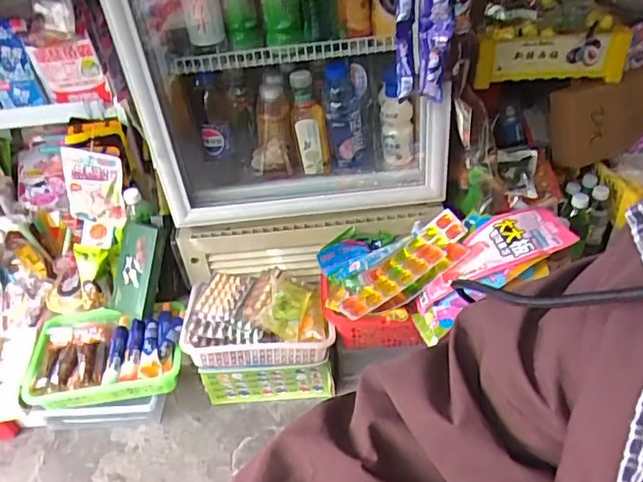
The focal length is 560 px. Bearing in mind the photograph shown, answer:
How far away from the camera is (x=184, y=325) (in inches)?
39.44

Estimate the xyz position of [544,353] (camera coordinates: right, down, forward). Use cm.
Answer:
(12.1, 6.1, 30.3)

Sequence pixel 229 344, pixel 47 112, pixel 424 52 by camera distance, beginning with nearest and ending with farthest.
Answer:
pixel 424 52, pixel 229 344, pixel 47 112

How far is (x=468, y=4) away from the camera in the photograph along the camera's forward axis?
0.793m

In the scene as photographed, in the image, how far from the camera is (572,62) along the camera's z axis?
1.056 m

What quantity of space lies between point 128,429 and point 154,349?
0.551ft

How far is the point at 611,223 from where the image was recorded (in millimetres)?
1124

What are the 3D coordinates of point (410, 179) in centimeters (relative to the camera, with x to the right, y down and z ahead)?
(17.8, -12.3, 111.8)

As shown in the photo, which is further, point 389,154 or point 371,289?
point 389,154

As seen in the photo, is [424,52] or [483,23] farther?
[483,23]

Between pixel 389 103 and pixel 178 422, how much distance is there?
2.319ft

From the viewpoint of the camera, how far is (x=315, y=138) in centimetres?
106.6

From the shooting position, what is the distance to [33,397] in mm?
967

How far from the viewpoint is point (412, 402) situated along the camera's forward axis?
0.349m

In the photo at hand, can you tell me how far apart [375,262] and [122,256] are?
0.486 metres

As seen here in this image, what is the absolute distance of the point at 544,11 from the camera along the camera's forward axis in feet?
3.566

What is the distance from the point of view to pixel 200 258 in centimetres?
108.2

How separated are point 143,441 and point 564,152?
3.256ft

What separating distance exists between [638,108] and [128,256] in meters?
1.026

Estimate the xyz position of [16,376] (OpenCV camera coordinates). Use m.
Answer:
(-0.556, 0.248, 1.027)

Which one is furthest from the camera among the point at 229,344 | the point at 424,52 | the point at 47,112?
the point at 47,112

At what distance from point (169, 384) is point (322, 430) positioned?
693 mm

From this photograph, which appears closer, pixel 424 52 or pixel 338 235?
pixel 424 52
